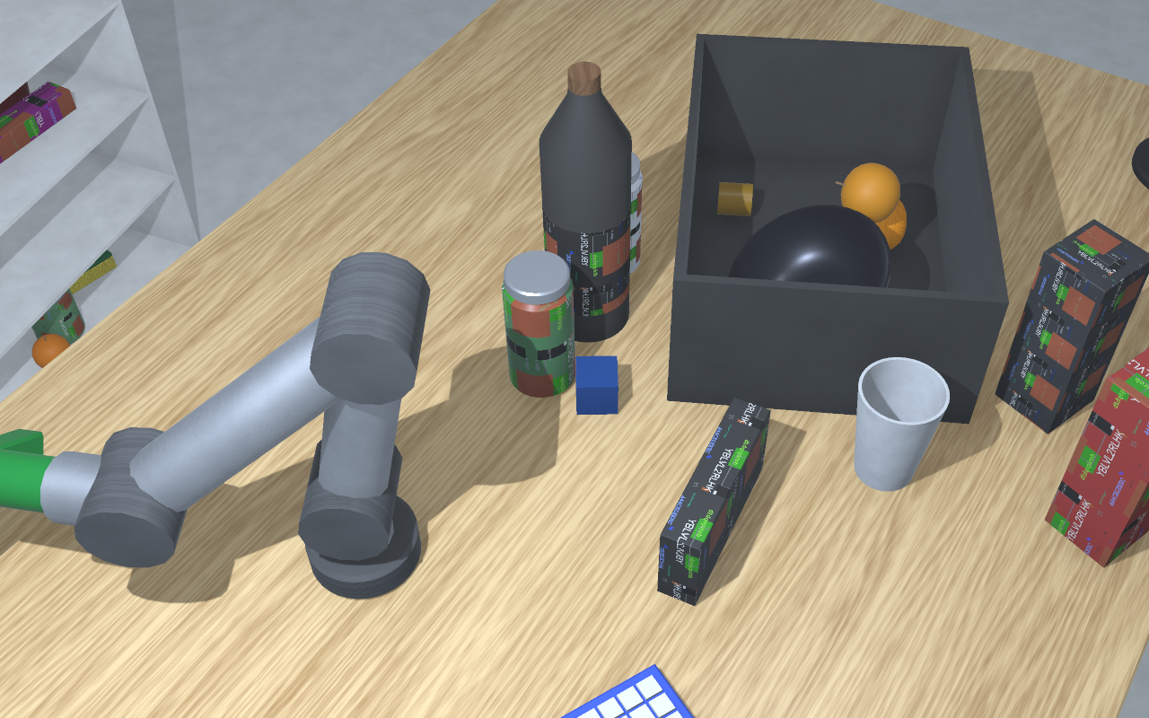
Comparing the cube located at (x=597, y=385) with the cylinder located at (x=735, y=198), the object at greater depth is the cylinder.
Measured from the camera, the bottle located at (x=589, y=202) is 1.20 m away.
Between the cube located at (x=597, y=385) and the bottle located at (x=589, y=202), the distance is 0.18 m.
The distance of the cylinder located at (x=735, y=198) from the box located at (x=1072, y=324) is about 0.42 m.
